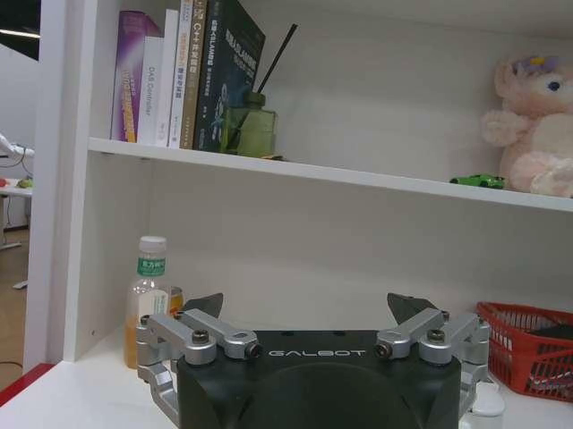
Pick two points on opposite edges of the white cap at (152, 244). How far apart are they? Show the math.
Physical size ≈ 3.8 cm
Edge pixels: (140, 244), (166, 244)
Size in the image = 166 - 140 = 26 px
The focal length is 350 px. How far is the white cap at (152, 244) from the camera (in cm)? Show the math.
Depth = focal length × physical size / size in the image = 350 × 3.8 / 26 = 51.2 cm
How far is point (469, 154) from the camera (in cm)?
73.3
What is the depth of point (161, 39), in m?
0.546
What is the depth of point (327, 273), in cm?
76.6
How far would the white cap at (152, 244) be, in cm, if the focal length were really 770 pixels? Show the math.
Depth = focal length × physical size / size in the image = 770 × 3.8 / 26 = 112.5 cm
